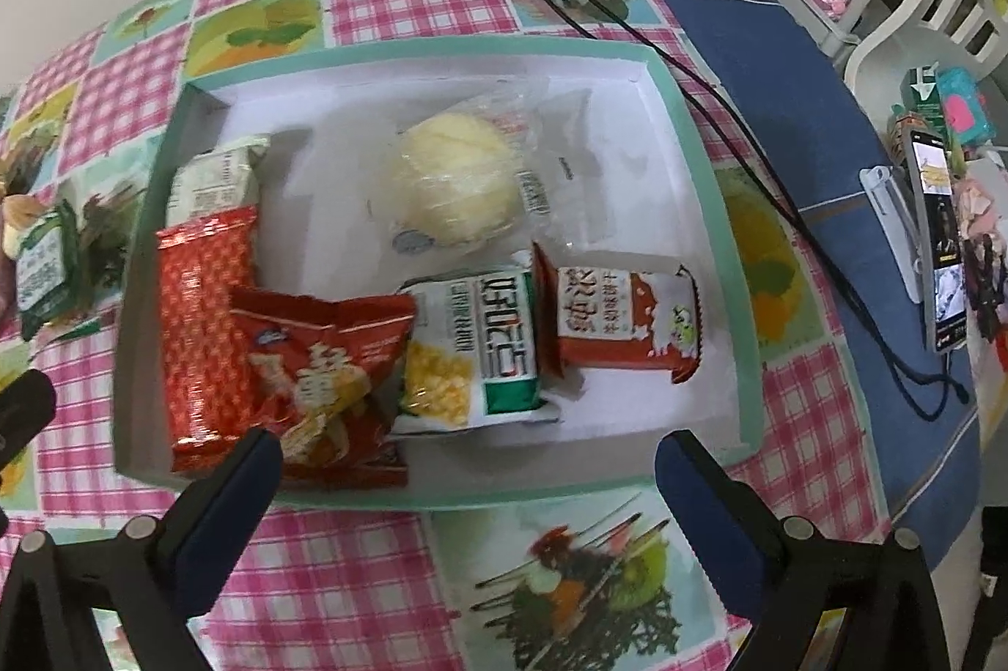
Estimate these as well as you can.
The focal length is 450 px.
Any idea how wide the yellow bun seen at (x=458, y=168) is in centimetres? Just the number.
4.9

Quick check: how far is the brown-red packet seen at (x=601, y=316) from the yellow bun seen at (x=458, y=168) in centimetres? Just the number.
8.1

